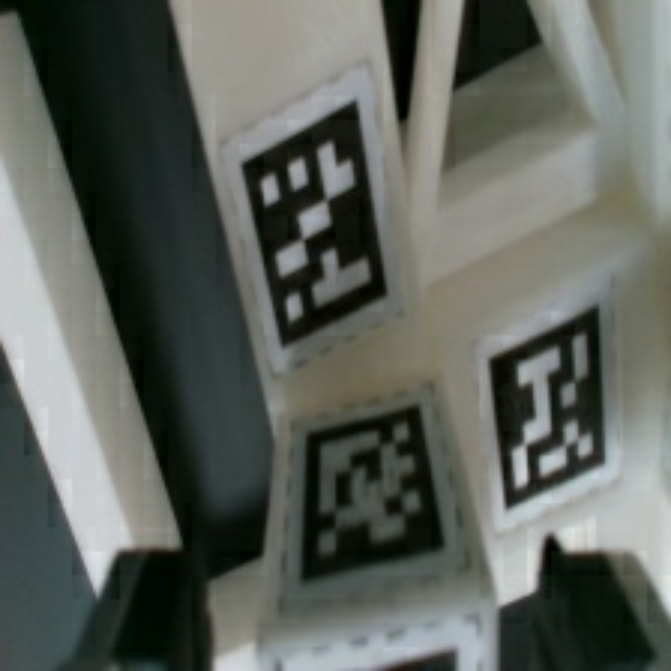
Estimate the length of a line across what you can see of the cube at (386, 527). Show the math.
Actual size: about 3.0 cm
Opposite edges: (271, 527), (474, 527)
Size in pixels = 474 - 271 = 203 px
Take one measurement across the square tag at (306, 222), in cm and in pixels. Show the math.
Actual size: about 2.4 cm
Opposite edges: (242, 233), (387, 209)
Size in pixels = sqrt((387 - 242)^2 + (233 - 209)^2) = 147 px
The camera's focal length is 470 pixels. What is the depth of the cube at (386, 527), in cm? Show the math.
Distance from the camera = focal length * actual size / size in pixels = 470 * 3.0 / 203 = 6.9 cm
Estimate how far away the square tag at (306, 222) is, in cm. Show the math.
Distance from the camera = focal length * actual size / size in pixels = 470 * 2.4 / 147 = 7.7 cm
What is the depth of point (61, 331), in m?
0.165
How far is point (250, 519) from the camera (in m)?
0.217
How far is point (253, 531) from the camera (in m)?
0.218
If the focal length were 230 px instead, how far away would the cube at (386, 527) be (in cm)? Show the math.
Distance from the camera = focal length * actual size / size in pixels = 230 * 3.0 / 203 = 3.4 cm
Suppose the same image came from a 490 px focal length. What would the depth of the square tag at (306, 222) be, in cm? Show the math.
Distance from the camera = focal length * actual size / size in pixels = 490 * 2.4 / 147 = 8.0 cm
